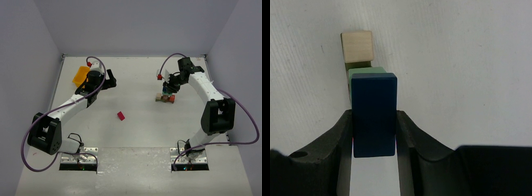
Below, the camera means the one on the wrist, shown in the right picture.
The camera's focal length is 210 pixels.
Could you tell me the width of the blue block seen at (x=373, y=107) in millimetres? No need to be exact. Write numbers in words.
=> twenty-eight millimetres
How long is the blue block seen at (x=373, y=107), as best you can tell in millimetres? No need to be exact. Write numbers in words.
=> fifty-six millimetres
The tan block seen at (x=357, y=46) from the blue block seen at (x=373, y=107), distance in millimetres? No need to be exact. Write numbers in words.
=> eighty-eight millimetres
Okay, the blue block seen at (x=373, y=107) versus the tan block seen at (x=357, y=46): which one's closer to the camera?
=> the blue block
